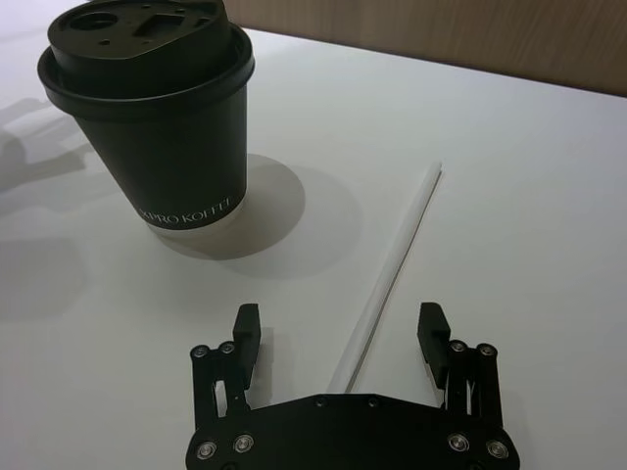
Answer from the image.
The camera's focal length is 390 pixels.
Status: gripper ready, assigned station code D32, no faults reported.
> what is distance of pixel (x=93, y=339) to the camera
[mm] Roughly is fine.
181 mm
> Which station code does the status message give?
D32
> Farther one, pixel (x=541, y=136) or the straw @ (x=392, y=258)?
pixel (x=541, y=136)
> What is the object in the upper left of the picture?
It is a dark paper cup with a lid.
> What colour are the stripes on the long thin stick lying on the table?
No stripes; it's plain white.
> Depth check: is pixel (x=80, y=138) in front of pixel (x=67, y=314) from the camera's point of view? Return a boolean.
false
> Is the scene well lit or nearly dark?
Well lit.
